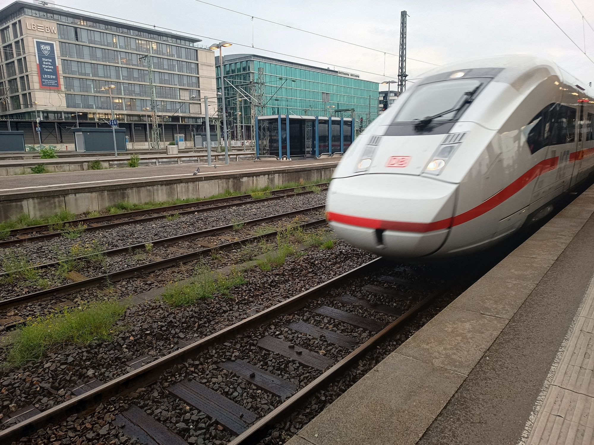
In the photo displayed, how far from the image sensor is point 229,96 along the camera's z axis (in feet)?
254

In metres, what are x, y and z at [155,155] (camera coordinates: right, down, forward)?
(-12.08, -5.76, 36.12)

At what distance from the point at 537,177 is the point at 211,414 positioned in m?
4.75

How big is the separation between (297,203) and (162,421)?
1038 cm

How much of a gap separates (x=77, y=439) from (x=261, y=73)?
176 feet

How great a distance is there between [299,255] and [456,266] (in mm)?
2601

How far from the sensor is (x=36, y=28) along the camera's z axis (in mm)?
53562

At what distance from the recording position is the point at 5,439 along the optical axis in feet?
9.51

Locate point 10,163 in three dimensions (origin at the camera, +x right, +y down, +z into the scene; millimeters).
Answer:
(-14634, -3001, 21594)

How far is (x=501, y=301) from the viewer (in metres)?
4.03

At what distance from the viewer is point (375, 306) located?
5059mm

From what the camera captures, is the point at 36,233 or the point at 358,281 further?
the point at 36,233

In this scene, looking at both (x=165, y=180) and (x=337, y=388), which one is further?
(x=165, y=180)

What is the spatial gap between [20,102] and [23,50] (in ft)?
22.6

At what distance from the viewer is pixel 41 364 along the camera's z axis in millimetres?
3986

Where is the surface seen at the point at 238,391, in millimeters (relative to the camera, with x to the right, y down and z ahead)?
(-491, 1405, 3523)

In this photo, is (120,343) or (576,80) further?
(576,80)

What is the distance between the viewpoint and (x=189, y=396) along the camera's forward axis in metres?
3.47

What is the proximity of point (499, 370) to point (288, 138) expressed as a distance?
948 inches

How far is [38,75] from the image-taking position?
53.7 meters

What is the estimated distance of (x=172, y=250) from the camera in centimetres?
795

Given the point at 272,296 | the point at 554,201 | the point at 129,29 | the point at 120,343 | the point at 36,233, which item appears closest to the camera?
the point at 120,343

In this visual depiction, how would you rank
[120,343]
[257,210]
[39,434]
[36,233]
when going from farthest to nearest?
1. [257,210]
2. [36,233]
3. [120,343]
4. [39,434]
